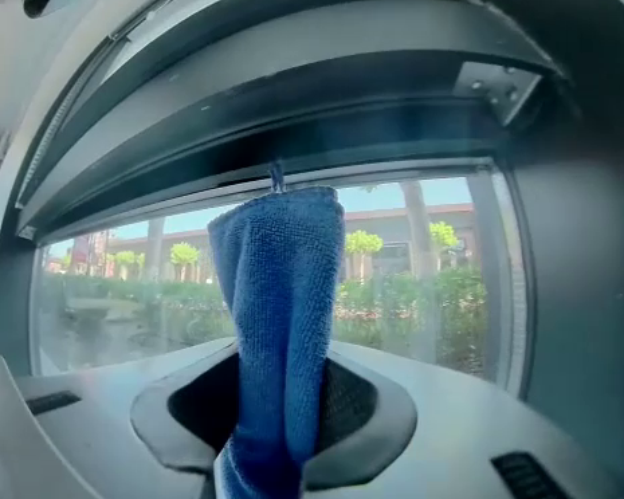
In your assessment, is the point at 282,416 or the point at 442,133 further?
the point at 442,133

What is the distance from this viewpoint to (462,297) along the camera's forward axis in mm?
149

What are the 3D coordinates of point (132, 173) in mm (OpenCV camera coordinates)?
(-160, -69, 132)

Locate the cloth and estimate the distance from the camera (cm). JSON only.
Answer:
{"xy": [277, 319], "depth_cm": 7.8}

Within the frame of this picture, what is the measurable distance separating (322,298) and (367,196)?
0.116 metres

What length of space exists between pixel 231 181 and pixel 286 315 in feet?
0.383

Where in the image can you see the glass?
(424, 271)

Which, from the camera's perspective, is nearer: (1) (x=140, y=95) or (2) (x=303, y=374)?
(2) (x=303, y=374)

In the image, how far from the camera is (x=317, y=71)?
0.241 feet

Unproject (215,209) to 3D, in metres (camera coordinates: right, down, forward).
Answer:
(-0.094, -0.039, 0.180)

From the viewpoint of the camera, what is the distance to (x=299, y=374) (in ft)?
0.232

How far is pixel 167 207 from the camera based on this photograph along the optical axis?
0.172m

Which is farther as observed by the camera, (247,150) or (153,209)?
(153,209)

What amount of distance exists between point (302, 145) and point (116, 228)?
11.47 inches

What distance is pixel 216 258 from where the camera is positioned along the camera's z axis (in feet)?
0.311

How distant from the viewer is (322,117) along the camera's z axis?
0.109m

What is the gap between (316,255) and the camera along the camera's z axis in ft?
0.253

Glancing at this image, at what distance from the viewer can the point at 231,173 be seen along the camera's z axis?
138mm

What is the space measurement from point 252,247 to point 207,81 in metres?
0.091
